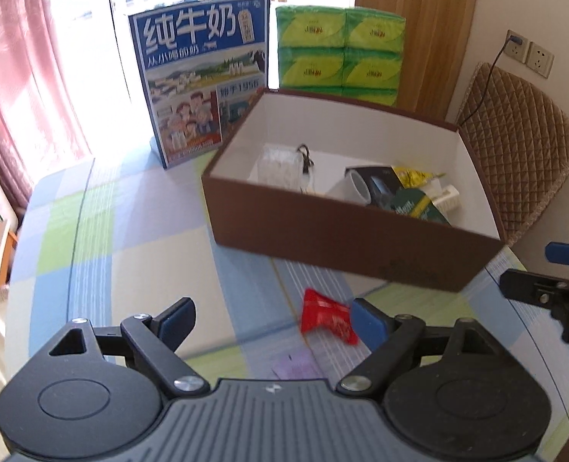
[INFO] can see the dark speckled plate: no
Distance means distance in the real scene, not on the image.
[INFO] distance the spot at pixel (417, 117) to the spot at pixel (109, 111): 57.4 in
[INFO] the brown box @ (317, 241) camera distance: 12.5 in
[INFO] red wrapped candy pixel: (327, 318)
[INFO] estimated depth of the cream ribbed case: not in the image
